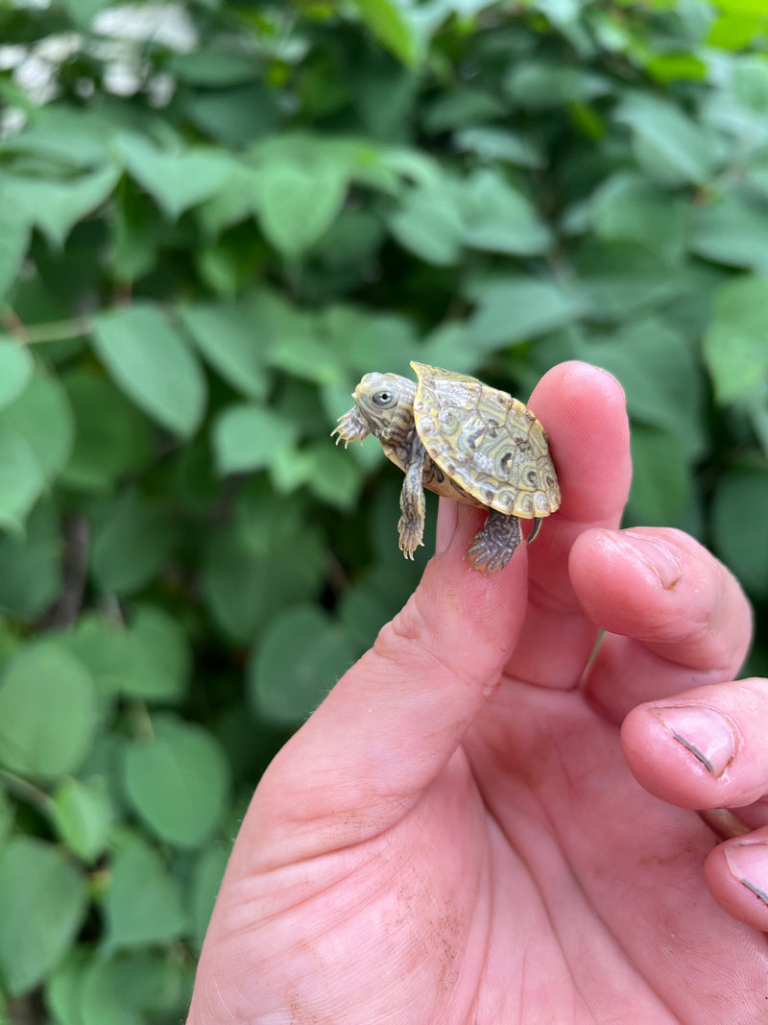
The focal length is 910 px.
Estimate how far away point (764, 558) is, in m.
0.162
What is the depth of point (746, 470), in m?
0.171
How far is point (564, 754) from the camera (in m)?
0.136
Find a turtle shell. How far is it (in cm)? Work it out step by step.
Pixel: (485, 442)
Edge pixels: (411, 364), (552, 511)
Span in the image = sqrt((552 - 411)^2 + (511 - 364)^2) = 204 px
Actual span ≈ 2.7 cm
Depth = focal length * actual span / span in the image = 910 * 2.7 / 204 = 12.0 cm
